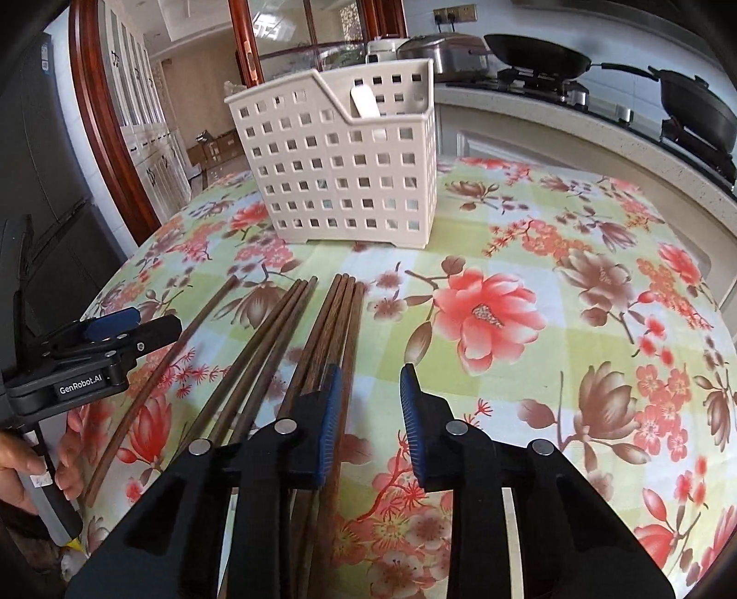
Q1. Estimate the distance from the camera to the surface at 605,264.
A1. I'd say 0.187 meters.

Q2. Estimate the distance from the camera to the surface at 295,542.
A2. I'd say 0.093 meters.

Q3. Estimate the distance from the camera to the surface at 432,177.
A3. I'd say 0.207 meters.

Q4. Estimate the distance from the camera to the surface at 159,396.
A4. I'd say 0.159 meters.

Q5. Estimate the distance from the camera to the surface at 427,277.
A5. I'd say 0.203 meters.

